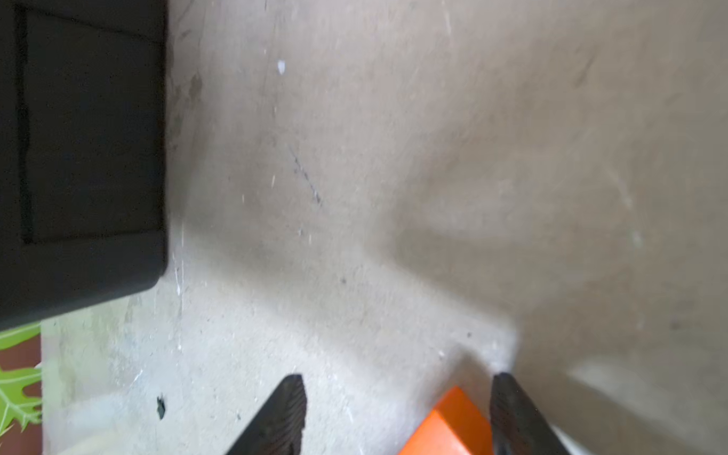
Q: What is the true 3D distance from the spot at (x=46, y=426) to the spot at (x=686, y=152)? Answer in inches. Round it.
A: Best guess: 30 in.
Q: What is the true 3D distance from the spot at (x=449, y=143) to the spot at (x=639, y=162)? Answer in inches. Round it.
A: Best guess: 2 in.
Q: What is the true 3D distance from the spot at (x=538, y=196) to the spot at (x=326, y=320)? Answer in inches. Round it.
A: Best guess: 4 in.
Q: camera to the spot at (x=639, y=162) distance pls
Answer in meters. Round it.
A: The depth is 0.08 m.
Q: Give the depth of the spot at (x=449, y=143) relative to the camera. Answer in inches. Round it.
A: The depth is 4 in.
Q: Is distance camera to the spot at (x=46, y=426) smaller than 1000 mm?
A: Yes
